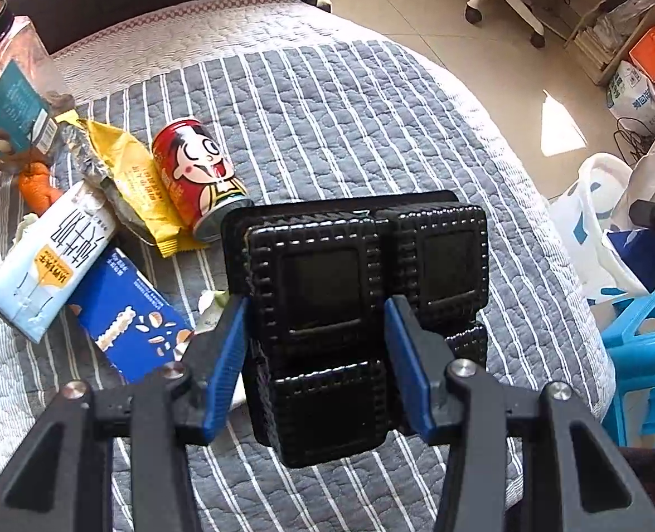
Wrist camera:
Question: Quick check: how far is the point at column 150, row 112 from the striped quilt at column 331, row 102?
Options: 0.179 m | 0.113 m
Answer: 0.179 m

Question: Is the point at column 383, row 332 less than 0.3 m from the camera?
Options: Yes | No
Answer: Yes

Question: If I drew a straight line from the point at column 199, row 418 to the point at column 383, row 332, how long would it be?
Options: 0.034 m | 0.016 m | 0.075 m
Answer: 0.075 m

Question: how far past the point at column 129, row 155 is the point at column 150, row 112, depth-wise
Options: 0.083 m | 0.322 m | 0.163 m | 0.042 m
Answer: 0.042 m

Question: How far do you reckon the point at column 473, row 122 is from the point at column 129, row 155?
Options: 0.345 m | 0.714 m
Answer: 0.345 m

